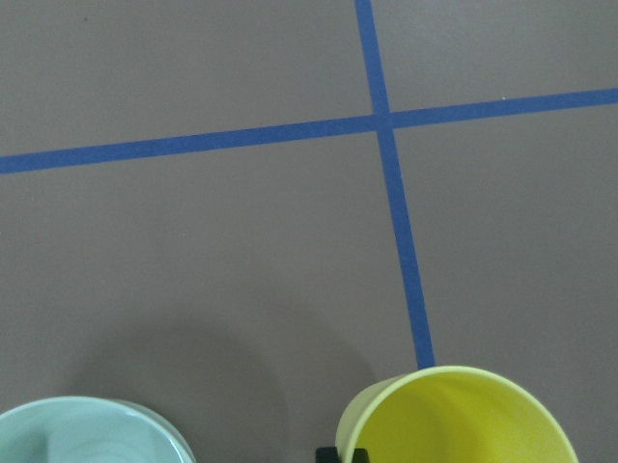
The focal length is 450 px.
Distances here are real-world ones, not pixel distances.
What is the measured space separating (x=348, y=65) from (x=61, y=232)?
0.186 m

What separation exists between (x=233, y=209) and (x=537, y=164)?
181 mm

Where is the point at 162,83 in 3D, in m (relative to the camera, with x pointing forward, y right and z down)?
(0.255, -0.083, -0.086)

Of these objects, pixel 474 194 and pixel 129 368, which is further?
pixel 474 194

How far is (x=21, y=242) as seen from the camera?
0.780ft

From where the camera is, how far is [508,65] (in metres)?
0.274

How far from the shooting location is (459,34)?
0.274m

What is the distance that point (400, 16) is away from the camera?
27.2cm

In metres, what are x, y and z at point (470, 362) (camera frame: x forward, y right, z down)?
(0.248, 0.089, 0.071)

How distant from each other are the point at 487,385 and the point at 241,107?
7.46 inches

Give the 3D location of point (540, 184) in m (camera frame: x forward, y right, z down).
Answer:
(0.265, 0.136, -0.029)

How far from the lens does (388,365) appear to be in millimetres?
244

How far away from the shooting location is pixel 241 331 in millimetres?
240

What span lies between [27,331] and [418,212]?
21.9cm

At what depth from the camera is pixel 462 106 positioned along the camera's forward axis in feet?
0.879

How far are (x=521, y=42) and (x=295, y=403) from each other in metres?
0.253

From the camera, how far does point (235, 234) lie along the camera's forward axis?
247 millimetres

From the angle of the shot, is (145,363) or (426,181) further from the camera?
(426,181)

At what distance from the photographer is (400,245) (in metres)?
0.254

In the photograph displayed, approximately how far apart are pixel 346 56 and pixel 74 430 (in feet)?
0.824
